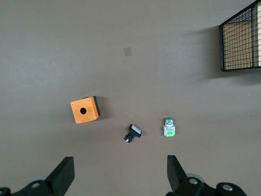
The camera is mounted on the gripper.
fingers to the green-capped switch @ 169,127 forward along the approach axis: 387mm
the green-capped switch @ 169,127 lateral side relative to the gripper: right
